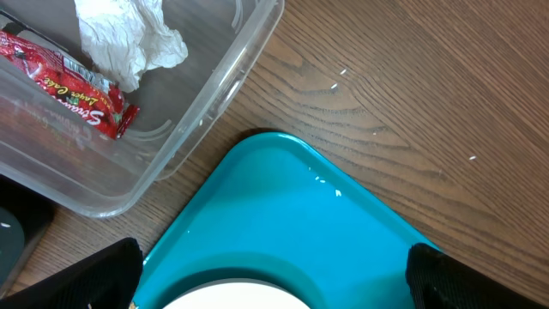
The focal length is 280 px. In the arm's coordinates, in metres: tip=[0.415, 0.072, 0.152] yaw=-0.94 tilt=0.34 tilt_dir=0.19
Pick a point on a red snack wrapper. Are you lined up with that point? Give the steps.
Red snack wrapper: pixel (79, 87)
Going straight down, the gripper lands at: (247, 168)
Error right in the picture ~ -0.117 m
Error up in the picture ~ 0.065 m
Picture right, in the arm's axes = (cos(yaw), sin(yaw)) = (cos(-0.94), sin(-0.94)) = (0.590, -0.808)
Picture up, in the arm's axes = (-sin(yaw), cos(yaw)) = (0.808, 0.590)
Move = error right * picture right + error up * picture up = -0.117 * (0.590, -0.808) + 0.065 * (0.808, 0.590) = (-0.017, 0.133) m
Target = tip + move = (0.415, 0.072) + (-0.017, 0.133) = (0.398, 0.205) m
Distance to move = sqrt((-0.017)**2 + 0.133**2) = 0.134 m
Lined up (within 0.02 m)? 0.134 >= 0.02, so no
